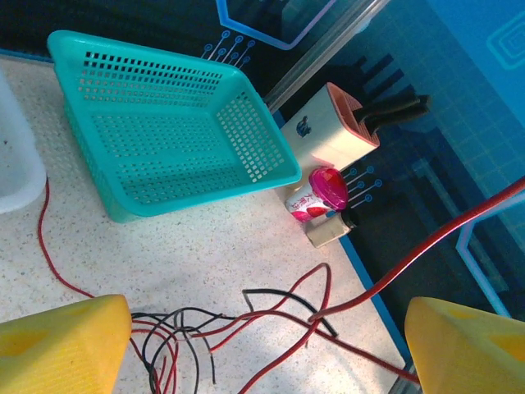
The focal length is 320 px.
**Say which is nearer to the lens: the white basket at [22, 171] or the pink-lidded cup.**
The white basket.

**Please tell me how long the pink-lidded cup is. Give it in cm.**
12.9 cm.

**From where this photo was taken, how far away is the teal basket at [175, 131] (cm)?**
57.4 cm.

